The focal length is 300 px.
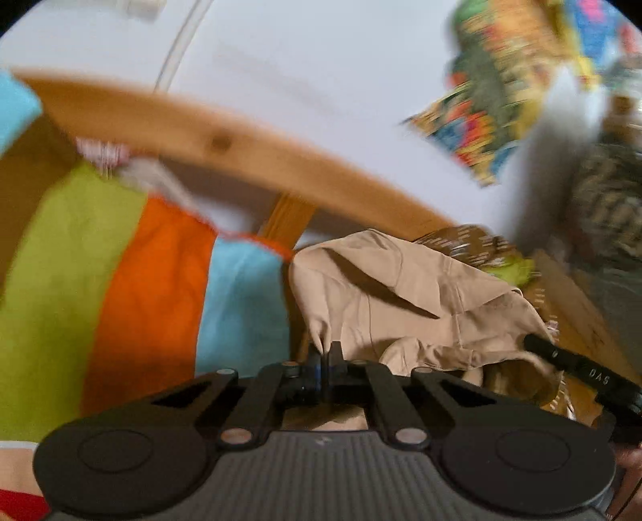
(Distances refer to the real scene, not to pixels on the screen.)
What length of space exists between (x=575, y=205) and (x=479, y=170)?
0.248 meters

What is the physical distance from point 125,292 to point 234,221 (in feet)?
0.531

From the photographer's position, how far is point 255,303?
0.311m

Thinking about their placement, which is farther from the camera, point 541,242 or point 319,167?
point 541,242

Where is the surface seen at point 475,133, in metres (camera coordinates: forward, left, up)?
(0.403, -0.246, 0.237)

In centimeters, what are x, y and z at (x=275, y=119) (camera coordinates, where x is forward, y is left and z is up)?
(33.4, 6.3, 19.9)

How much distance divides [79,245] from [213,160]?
166mm

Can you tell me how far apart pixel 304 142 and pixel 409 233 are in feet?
0.641

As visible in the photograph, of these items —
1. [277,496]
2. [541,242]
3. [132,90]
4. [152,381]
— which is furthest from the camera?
[541,242]

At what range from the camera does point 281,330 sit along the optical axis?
311 millimetres

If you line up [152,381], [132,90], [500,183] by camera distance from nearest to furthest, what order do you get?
[152,381]
[132,90]
[500,183]

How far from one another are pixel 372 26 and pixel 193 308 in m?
0.395

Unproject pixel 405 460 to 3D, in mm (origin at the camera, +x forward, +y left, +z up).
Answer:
(50, -16, -37)

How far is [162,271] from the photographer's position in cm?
24.0

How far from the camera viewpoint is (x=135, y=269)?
21.6 centimetres

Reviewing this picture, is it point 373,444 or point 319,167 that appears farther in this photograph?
point 319,167

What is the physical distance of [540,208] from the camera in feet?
1.794

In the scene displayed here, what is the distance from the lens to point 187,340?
24.8 centimetres

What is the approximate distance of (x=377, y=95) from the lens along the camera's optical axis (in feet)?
1.119

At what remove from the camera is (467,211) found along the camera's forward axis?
1.664 feet

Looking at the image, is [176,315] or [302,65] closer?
[176,315]

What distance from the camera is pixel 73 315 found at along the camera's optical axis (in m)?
0.163

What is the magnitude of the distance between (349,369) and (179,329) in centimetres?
19.7
